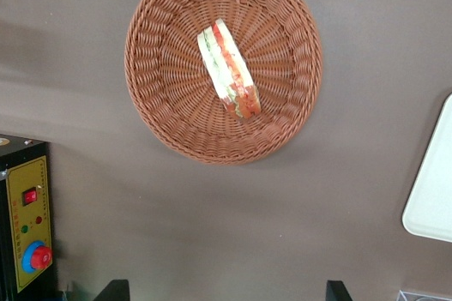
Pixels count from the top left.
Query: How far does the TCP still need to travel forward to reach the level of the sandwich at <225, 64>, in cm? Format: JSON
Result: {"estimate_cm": 32.1}
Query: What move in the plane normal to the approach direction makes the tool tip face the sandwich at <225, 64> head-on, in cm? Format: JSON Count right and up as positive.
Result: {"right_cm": -2.7, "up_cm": 15.7}
